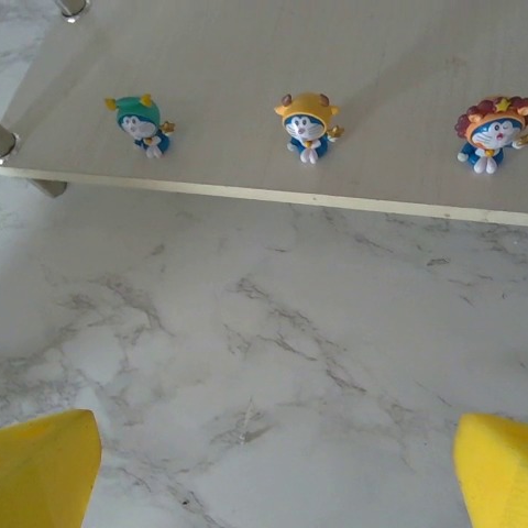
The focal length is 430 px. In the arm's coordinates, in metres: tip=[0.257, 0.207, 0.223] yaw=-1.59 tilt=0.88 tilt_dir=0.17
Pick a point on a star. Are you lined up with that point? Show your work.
Star: pixel (502, 105)
Spot straight below the gripper: (351, 453)
Gap right in the picture ≈ 0.097 m
Gap up in the picture ≈ 0.161 m
Picture right, in the arm's axes = (cos(yaw), sin(yaw)) = (cos(-1.59), sin(-1.59)) = (-0.019, -1.000)
Picture up, in the arm's axes = (-sin(yaw), cos(yaw)) = (1.000, -0.019)
Move = gap right × picture right + gap up × picture up = 0.097 × (-0.019, -1.000) + 0.161 × (1.000, -0.019) = (0.159, -0.100) m
Goal = tip + move = (0.257, 0.207) + (0.159, -0.100) = (0.416, 0.107) m
Length of the move = √(0.159² + (-0.100)²) = 0.188 m
Lined up (within 0.02 m)? 0.188 ≥ 0.02, so no
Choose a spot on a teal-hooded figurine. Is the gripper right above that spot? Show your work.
Teal-hooded figurine: pixel (142, 124)
Spot straight below the gripper: (351, 453)
Gap right in the picture ≈ -0.118 m
Gap up in the picture ≈ 0.204 m
Picture right, in the arm's axes = (cos(yaw), sin(yaw)) = (cos(-1.59), sin(-1.59)) = (-0.019, -1.000)
Picture up, in the arm's axes = (-sin(yaw), cos(yaw)) = (1.000, -0.019)
Move = gap right × picture right + gap up × picture up = -0.118 × (-0.019, -1.000) + 0.204 × (1.000, -0.019) = (0.206, 0.114) m
Goal = tip + move = (0.257, 0.207) + (0.206, 0.114) = (0.463, 0.321) m
Length of the move = √(0.206² + 0.114²) = 0.235 m
Lined up (within 0.02 m)? 0.235 ≥ 0.02, so no
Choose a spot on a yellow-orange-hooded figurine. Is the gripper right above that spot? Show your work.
Yellow-orange-hooded figurine: pixel (306, 127)
Spot straight below the gripper: (351, 453)
Gap right in the picture ≈ -0.005 m
Gap up in the picture ≈ 0.179 m
Picture right, in the arm's axes = (cos(yaw), sin(yaw)) = (cos(-1.59), sin(-1.59)) = (-0.019, -1.000)
Picture up, in the arm's axes = (-sin(yaw), cos(yaw)) = (1.000, -0.019)
Move = gap right × picture right + gap up × picture up = -0.005 × (-0.019, -1.000) + 0.179 × (1.000, -0.019) = (0.179, 0.002) m
Goal = tip + move = (0.257, 0.207) + (0.179, 0.002) = (0.436, 0.209) m
Length of the move = √(0.179² + 0.002²) = 0.179 m
Lined up (within 0.02 m)? 0.179 ≥ 0.02, so no
